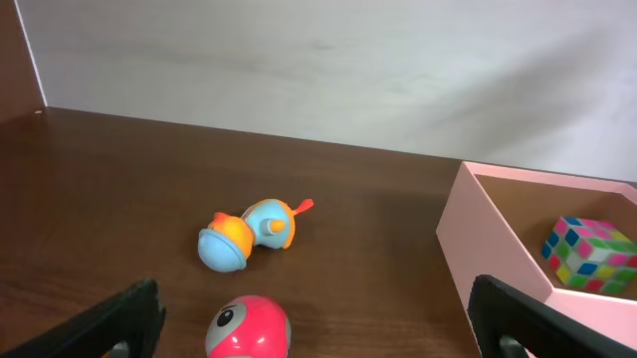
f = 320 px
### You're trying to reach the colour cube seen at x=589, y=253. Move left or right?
right

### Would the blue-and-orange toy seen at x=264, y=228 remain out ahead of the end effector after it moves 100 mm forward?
Yes

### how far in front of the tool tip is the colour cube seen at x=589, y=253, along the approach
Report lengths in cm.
18.7

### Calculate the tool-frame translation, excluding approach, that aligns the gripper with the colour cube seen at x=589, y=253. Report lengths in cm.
right: 27.3, down: 13.6

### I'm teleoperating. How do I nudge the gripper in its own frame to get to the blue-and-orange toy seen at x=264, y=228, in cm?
left: 5.5, down: 11.7, forward: 20.3

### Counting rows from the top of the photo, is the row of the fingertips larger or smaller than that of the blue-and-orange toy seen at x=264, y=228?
Larger

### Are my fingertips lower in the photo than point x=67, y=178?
Yes

